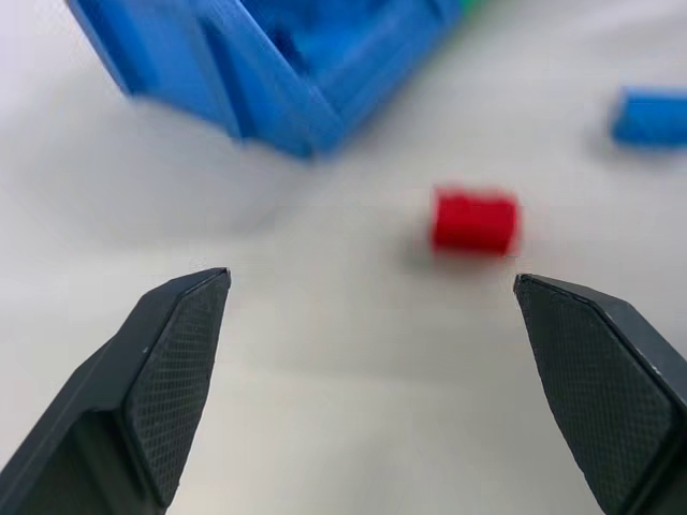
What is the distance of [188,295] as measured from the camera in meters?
0.077

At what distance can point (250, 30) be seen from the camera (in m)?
0.147

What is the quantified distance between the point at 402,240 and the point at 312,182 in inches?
2.22

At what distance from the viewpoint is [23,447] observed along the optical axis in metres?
0.053

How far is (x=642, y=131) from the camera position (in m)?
0.181

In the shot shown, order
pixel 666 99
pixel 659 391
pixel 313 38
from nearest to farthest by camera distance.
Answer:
pixel 659 391
pixel 666 99
pixel 313 38

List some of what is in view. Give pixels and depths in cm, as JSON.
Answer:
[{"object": "red block", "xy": [474, 220], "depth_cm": 15.6}]

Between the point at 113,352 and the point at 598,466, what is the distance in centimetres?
8.0

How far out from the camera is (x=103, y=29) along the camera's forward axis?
0.215 meters

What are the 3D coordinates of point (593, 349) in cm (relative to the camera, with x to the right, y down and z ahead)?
(4.3, 1.6, 7.2)

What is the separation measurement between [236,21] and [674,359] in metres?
0.156

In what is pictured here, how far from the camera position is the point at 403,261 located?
0.556ft

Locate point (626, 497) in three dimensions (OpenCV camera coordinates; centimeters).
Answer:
(4.3, 3.6, 6.4)

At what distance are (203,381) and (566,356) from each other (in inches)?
2.75

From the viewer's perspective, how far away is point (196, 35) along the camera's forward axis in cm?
16.2

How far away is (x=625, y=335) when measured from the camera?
0.218ft

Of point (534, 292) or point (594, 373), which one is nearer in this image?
point (594, 373)
